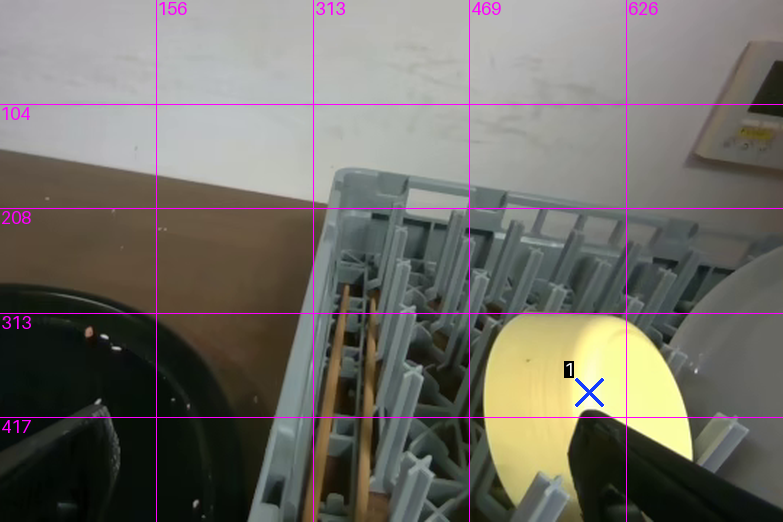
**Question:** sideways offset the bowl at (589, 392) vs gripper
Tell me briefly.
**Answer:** Around 11.5 cm to the right.

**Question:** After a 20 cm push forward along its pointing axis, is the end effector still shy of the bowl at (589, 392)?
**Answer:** No.

